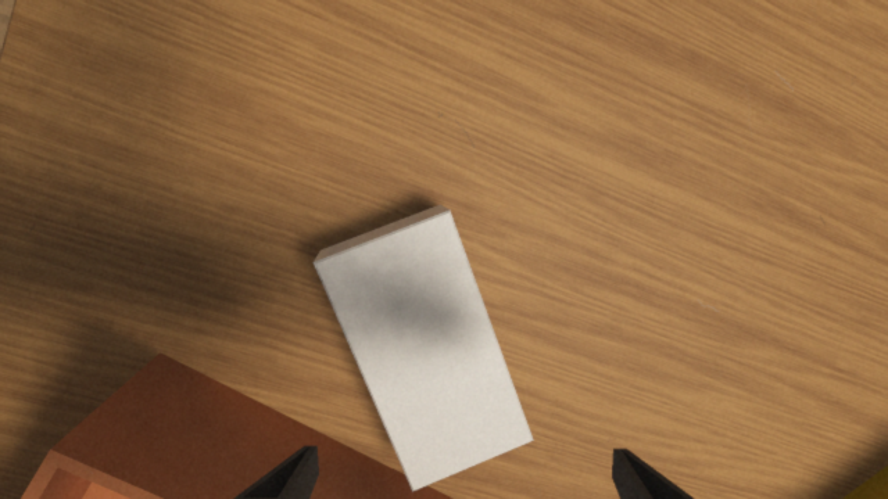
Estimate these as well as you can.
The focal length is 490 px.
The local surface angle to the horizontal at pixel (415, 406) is 0°.
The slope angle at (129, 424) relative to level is 90°.
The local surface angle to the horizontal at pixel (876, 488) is 90°.
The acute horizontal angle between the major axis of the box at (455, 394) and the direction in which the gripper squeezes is 71°.
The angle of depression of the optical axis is 77°.
